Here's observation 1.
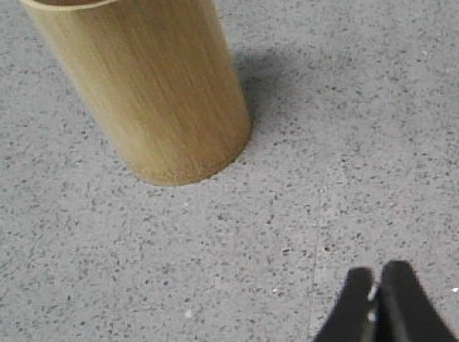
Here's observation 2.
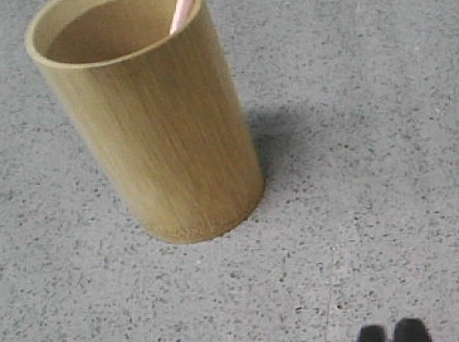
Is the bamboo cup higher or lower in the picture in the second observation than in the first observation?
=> lower
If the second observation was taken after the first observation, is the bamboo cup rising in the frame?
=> no
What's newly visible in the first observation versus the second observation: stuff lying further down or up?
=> down
